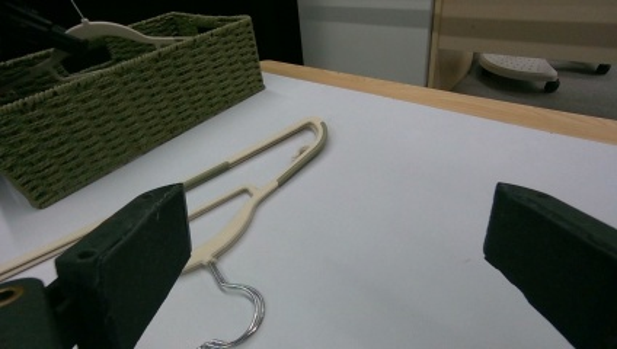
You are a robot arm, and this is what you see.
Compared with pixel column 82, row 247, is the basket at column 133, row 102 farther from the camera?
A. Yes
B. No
A

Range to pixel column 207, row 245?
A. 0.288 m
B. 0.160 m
A

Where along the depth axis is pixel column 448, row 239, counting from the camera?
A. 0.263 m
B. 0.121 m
A

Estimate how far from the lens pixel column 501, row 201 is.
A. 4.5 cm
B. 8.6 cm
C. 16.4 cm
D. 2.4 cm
B

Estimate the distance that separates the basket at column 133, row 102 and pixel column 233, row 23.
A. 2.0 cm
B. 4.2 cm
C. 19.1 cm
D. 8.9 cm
C

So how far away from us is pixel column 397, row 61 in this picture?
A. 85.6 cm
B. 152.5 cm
B

